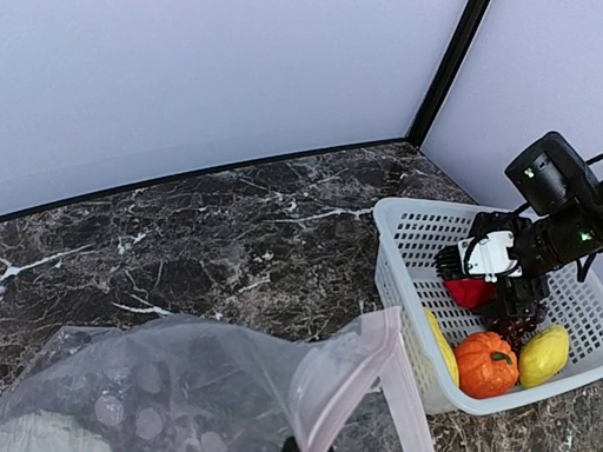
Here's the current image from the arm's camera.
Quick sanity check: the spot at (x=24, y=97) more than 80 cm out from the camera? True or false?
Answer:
False.
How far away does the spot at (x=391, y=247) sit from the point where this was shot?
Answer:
40.0 cm.
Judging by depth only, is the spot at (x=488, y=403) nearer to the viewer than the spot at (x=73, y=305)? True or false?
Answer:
True.
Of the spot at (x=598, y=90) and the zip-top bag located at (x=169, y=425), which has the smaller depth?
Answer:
The zip-top bag located at (x=169, y=425).
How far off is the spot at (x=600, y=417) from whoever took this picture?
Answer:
42.2 cm.
